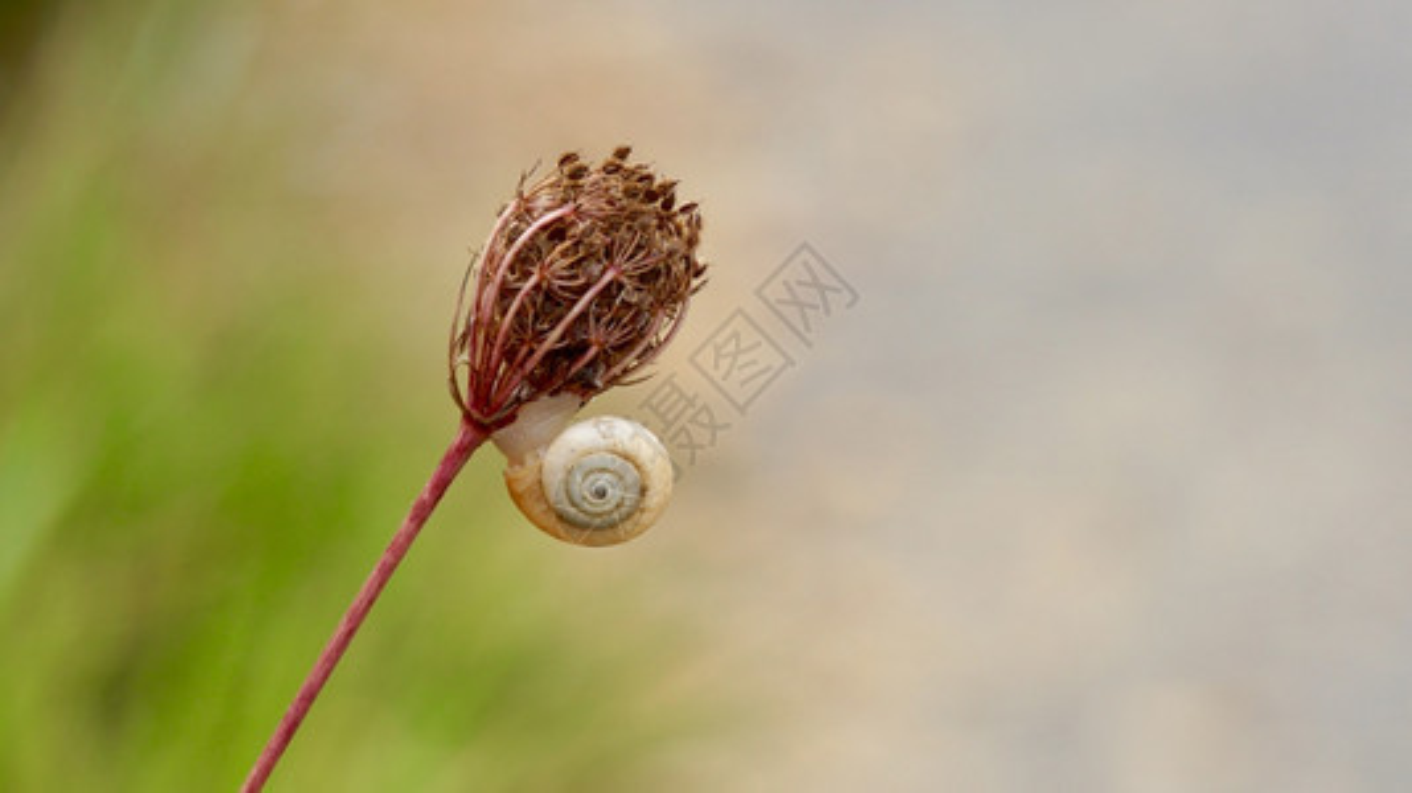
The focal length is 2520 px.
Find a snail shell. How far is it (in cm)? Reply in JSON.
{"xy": [593, 482], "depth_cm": 23.5}
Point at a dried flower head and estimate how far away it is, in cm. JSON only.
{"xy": [572, 286], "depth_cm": 23.2}
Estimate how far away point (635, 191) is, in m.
0.237
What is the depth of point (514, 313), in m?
0.229
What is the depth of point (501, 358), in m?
0.230
